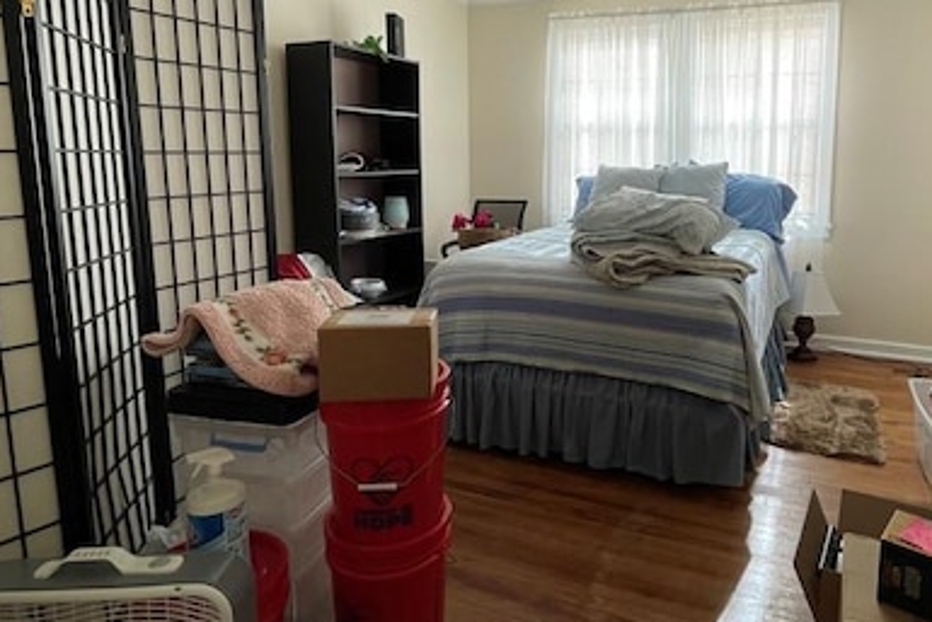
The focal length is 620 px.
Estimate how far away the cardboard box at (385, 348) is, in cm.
135.3
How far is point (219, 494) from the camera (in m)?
1.269
